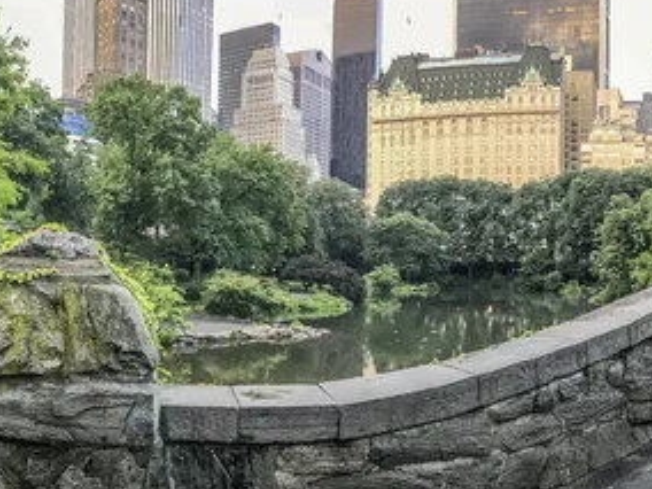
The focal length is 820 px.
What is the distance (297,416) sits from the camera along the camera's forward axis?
341cm

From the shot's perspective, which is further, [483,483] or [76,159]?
[76,159]

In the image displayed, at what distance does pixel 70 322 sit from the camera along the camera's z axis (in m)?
3.37

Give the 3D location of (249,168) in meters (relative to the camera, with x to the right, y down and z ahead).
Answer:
(-3.95, -4.00, 45.00)

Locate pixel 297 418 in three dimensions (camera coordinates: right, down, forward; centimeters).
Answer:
(-11, 72, 341)

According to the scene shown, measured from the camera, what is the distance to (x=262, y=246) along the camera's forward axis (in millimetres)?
45947

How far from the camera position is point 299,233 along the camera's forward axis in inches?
1967

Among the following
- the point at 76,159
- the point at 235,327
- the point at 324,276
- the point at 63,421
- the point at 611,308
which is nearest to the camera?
the point at 63,421

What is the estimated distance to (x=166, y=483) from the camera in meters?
3.45

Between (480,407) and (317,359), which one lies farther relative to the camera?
(317,359)

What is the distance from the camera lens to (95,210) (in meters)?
42.6

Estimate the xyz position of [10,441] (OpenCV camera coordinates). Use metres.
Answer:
(-1.20, 0.77, 3.36)

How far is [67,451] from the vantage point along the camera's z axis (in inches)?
132

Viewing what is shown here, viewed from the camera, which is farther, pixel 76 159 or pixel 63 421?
pixel 76 159

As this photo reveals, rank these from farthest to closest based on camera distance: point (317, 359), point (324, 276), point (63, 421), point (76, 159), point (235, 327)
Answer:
point (324, 276) > point (76, 159) > point (235, 327) > point (317, 359) > point (63, 421)

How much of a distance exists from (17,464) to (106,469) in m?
0.33

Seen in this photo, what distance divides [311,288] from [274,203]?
26.4 ft

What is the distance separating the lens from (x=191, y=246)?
139 ft

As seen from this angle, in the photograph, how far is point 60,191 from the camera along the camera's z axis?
42556 millimetres

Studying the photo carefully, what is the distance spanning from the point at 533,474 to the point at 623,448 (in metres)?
0.72

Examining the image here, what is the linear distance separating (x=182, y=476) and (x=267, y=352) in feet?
92.6

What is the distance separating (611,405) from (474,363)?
93 cm

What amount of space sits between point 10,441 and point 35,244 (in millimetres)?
792
